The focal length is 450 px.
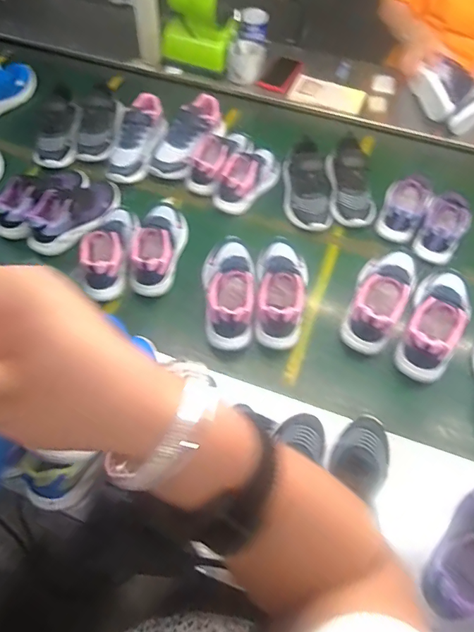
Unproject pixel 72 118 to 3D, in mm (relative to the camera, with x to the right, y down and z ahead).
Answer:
(-377, -454, 1018)

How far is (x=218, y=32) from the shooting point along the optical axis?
43.21 inches

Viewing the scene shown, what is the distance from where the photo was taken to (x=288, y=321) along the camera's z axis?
0.748 m

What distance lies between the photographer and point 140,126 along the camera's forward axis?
39.13 inches

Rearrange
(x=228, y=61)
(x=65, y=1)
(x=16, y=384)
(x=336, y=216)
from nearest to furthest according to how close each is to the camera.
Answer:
(x=16, y=384) → (x=336, y=216) → (x=228, y=61) → (x=65, y=1)

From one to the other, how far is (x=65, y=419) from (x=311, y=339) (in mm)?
688

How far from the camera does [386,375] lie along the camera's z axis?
80.5cm

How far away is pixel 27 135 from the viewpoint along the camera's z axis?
123.8 cm

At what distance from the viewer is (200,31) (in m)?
1.098

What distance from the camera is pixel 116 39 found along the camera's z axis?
1491mm

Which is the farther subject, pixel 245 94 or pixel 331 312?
pixel 245 94

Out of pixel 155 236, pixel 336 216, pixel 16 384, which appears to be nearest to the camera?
pixel 16 384

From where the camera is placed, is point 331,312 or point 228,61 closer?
point 331,312

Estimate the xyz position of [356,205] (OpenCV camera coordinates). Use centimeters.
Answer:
(24.9, -23.0, 92.9)

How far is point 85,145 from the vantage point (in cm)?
103.1

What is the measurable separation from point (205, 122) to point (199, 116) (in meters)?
0.017

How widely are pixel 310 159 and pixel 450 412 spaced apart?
0.560 metres

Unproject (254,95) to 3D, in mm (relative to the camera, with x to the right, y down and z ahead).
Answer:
(48, -579, 1158)

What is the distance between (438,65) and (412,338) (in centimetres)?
72.9

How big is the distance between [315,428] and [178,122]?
72.5 cm

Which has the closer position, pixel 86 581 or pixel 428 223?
pixel 428 223

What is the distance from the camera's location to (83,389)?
0.172 meters

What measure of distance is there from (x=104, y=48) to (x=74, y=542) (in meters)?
1.529
